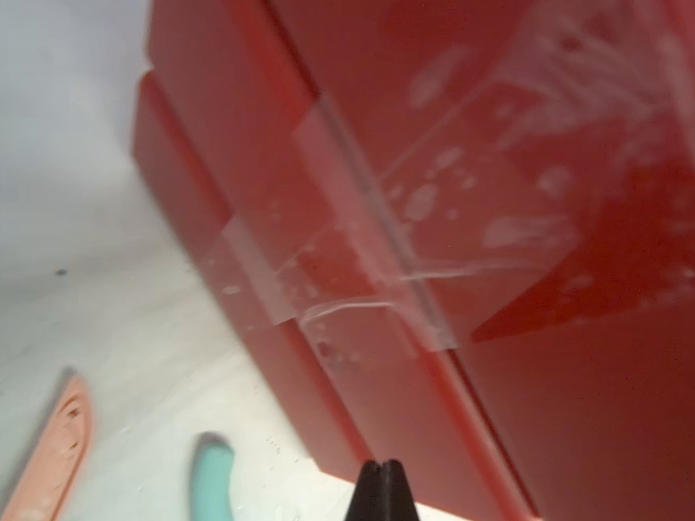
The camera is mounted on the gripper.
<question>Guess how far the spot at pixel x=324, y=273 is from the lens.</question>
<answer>12.4 cm.</answer>
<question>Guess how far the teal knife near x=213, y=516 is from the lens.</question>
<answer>18.6 cm.</answer>
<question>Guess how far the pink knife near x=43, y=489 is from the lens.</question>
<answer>16.0 cm.</answer>
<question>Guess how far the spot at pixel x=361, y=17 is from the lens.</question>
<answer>7.9 cm.</answer>
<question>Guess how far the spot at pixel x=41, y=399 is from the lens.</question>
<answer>17.1 cm.</answer>
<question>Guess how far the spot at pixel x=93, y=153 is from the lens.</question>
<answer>21.0 cm.</answer>
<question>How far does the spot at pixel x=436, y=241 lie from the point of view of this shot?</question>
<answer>8.7 cm.</answer>
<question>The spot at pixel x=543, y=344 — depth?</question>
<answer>7.6 cm.</answer>
